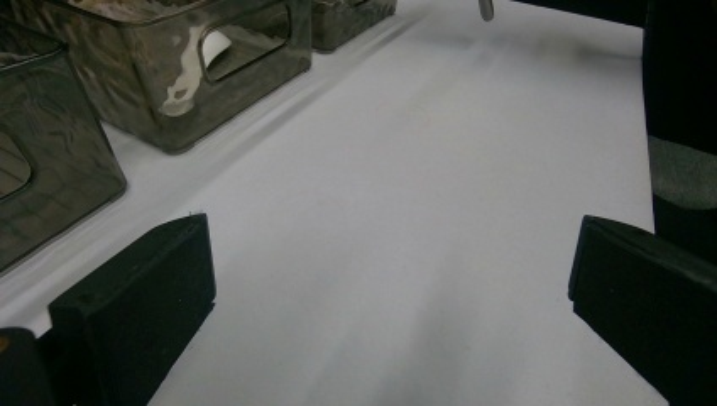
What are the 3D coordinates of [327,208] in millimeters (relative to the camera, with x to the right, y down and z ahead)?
(-17, 3, 203)

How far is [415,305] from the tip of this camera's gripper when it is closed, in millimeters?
67

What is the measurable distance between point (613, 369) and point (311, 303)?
0.13 meters

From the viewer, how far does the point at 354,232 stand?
7.60 inches

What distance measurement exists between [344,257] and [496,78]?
9.41 inches

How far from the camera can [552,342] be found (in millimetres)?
158

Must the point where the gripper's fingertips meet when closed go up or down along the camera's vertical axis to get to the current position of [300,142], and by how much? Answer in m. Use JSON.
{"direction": "up", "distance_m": 0.047}

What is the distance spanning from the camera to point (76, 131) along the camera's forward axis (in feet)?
0.53

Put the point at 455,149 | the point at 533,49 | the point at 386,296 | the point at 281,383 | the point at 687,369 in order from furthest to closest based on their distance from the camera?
the point at 533,49, the point at 455,149, the point at 386,296, the point at 281,383, the point at 687,369

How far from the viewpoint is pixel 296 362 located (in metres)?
0.14

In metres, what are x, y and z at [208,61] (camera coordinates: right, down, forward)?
(-0.118, -0.111, 0.287)

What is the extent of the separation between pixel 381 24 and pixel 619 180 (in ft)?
0.91

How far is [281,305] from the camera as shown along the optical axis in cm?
16.1

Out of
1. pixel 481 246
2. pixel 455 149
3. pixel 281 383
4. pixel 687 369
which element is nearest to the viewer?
pixel 687 369

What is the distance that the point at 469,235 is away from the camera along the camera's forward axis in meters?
0.20

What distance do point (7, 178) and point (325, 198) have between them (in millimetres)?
153

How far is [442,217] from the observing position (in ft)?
0.67

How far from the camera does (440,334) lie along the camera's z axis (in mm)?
157

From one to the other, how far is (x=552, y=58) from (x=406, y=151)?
230mm

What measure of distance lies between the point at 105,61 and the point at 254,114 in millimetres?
92

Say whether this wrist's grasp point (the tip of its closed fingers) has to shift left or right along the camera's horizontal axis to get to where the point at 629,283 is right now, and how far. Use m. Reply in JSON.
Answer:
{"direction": "right", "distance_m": 0.044}

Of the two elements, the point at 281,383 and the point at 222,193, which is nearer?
the point at 281,383

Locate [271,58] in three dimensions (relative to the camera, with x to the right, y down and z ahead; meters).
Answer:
(-0.062, -0.102, 0.258)

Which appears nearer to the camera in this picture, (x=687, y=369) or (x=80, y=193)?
(x=687, y=369)

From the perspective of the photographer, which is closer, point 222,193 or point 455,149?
point 222,193

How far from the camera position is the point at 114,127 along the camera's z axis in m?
0.24

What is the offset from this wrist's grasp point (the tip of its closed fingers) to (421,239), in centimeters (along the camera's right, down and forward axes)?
(2.4, 1.1, 8.0)
